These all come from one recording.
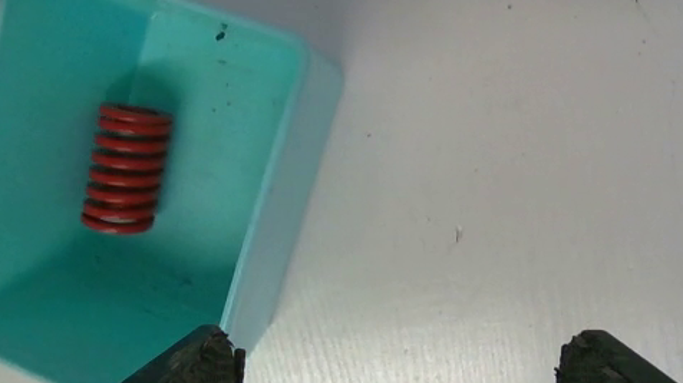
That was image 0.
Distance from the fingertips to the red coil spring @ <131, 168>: 181 millimeters.
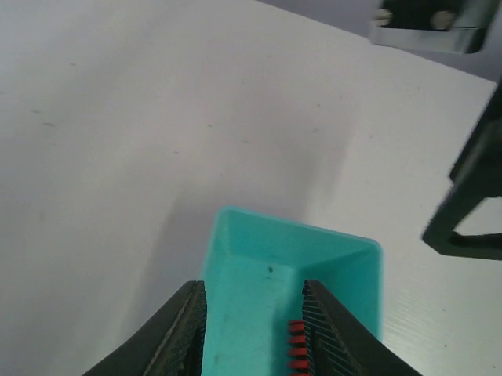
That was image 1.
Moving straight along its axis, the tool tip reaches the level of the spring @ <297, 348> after 80 millimeters.
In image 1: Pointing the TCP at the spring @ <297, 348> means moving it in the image down.
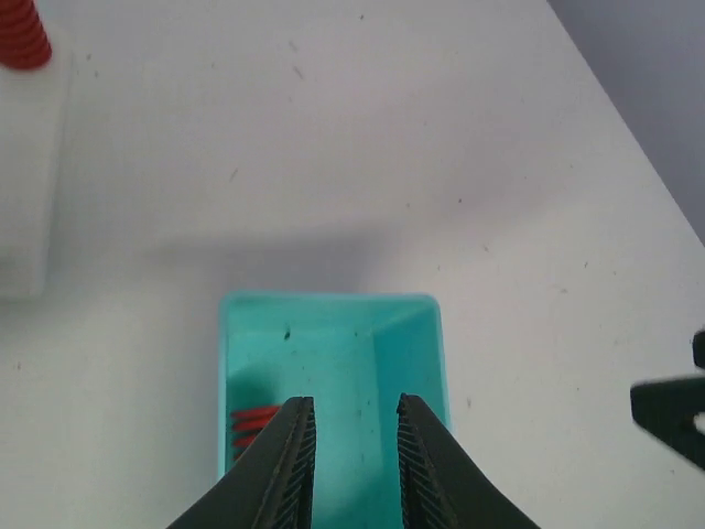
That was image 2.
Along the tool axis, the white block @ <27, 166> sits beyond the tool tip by 154 millimeters.
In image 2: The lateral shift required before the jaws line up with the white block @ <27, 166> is 170 millimeters left.
